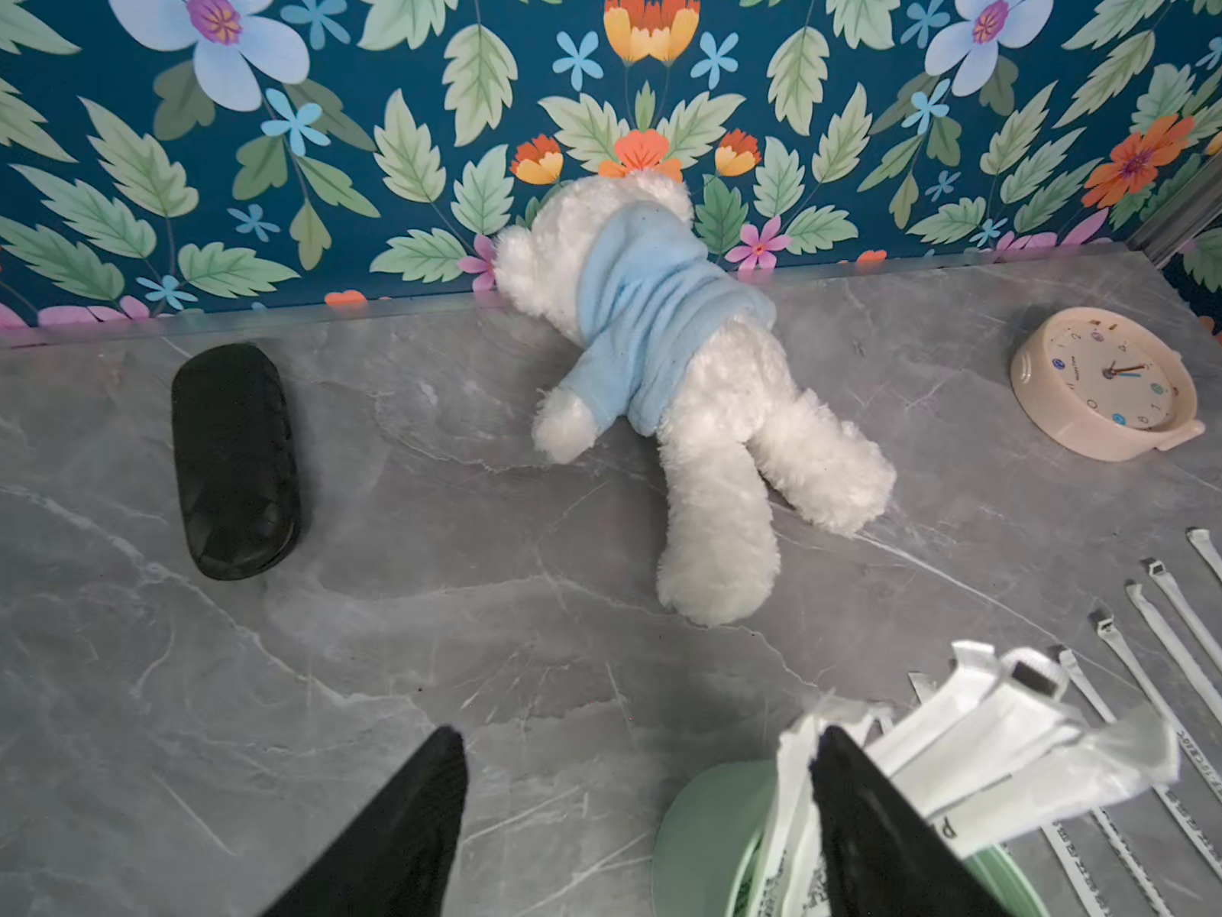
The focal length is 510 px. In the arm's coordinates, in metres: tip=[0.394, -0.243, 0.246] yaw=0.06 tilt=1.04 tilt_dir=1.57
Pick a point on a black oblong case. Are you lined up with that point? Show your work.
Black oblong case: at (231, 415)
Going straight down, the gripper lands at: (606, 790)
Gap right in the picture ~ -0.252 m
Gap up in the picture ~ 0.195 m
Picture right, in the arm's axes = (cos(yaw), sin(yaw)) = (cos(0.06), sin(0.06)) = (0.998, 0.060)
Picture up, in the arm's axes = (-sin(yaw), cos(yaw)) = (-0.060, 0.998)
Move = gap right * picture right + gap up * picture up = -0.252 * (0.998, 0.060) + 0.195 * (-0.060, 0.998) = (-0.263, 0.179) m
New position = tip + move = (0.394, -0.243) + (-0.263, 0.179) = (0.131, -0.064) m
Length of the move = sqrt((-0.263)**2 + 0.179**2) = 0.318 m
Lined up (within 0.02 m)? 0.318 >= 0.02, so no
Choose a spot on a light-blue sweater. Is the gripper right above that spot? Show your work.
Light-blue sweater: at (658, 297)
Going straight down, the gripper lands at: (606, 790)
Gap right in the picture ~ 0.018 m
Gap up in the picture ~ 0.240 m
Picture right, in the arm's axes = (cos(yaw), sin(yaw)) = (cos(0.06), sin(0.06)) = (0.998, 0.060)
Picture up, in the arm's axes = (-sin(yaw), cos(yaw)) = (-0.060, 0.998)
Move = gap right * picture right + gap up * picture up = 0.018 * (0.998, 0.060) + 0.240 * (-0.060, 0.998) = (0.004, 0.241) m
New position = tip + move = (0.394, -0.243) + (0.004, 0.241) = (0.398, -0.002) m
Length of the move = sqrt(0.004**2 + 0.241**2) = 0.241 m
Lined up (within 0.02 m)? 0.241 >= 0.02, so no
